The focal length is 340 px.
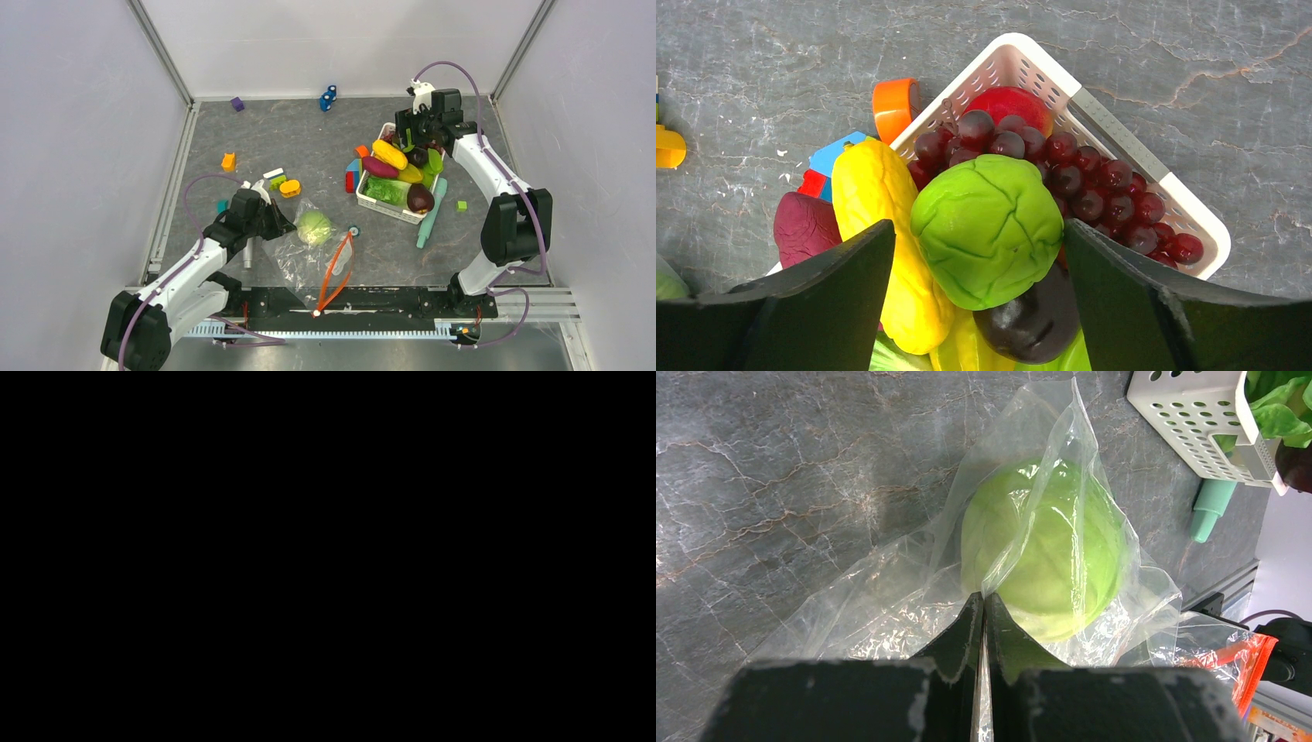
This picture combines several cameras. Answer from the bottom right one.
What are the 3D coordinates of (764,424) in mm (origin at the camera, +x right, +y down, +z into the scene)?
(-90, -54, 132)

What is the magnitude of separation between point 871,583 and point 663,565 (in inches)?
3.19

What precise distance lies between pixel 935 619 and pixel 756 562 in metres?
0.098

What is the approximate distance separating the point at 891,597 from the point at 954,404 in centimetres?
11.1

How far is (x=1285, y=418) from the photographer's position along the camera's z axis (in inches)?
8.87

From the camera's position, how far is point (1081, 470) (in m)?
0.155

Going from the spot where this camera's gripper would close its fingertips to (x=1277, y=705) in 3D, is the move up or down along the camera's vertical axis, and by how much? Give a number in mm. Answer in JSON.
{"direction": "down", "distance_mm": 319}

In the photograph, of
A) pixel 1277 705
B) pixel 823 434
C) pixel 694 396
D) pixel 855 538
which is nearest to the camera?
pixel 694 396

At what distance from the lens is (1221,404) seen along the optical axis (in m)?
0.225

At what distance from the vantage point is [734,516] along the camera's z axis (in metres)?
0.134

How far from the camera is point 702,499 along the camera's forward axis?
126 mm

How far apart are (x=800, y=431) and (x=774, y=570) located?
62 millimetres

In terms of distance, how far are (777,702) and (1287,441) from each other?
352mm

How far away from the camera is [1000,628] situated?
10.0 cm

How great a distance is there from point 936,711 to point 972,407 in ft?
0.592

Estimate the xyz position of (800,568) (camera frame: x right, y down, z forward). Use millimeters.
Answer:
(-88, 5, 154)

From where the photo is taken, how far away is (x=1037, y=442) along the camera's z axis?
224 millimetres

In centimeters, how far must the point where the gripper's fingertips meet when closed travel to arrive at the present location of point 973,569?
1.5

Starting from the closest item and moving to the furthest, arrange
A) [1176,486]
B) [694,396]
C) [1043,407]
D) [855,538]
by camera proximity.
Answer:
[694,396] < [855,538] < [1043,407] < [1176,486]

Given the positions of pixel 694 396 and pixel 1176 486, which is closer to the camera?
pixel 694 396

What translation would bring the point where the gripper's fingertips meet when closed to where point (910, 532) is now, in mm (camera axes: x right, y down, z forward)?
(-41, -32, 34)

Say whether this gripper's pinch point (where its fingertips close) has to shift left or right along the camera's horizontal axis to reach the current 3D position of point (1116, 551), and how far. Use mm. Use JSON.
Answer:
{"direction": "right", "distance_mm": 61}

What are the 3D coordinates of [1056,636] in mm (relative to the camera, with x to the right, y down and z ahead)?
(30, 34, 148)

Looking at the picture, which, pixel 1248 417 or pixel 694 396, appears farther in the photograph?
pixel 1248 417

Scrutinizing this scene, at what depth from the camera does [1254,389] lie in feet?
0.769

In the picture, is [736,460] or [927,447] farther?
[927,447]

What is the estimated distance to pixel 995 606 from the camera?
0.124 m
